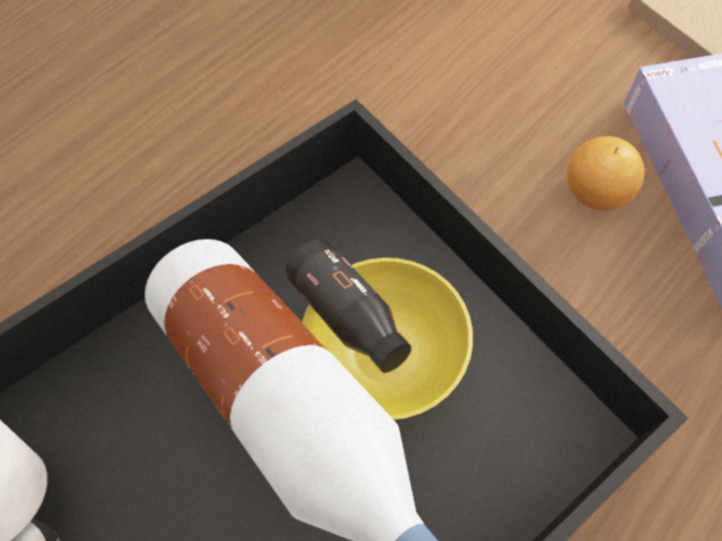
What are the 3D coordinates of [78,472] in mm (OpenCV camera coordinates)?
(-233, 167, 548)

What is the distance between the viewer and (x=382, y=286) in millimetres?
588

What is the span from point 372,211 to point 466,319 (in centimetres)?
16.5

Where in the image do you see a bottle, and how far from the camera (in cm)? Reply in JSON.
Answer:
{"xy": [348, 304], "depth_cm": 49.3}

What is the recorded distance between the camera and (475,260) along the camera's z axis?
1.950 feet

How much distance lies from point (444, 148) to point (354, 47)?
0.578 ft

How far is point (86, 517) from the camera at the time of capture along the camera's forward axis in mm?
532

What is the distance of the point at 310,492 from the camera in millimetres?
393

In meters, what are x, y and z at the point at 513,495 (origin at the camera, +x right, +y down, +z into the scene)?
(0.124, 0.182, 0.521)

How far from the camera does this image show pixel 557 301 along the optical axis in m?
0.517

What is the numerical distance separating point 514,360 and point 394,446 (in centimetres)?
20.0

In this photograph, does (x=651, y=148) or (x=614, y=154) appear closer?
(x=614, y=154)

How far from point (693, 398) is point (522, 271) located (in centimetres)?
19.2

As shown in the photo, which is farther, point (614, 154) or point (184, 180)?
point (184, 180)

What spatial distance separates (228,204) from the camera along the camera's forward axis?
0.598m

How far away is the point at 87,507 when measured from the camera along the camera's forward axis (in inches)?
21.08

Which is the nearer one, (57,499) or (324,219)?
(57,499)

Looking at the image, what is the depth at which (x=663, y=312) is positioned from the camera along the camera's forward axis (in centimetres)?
58.8
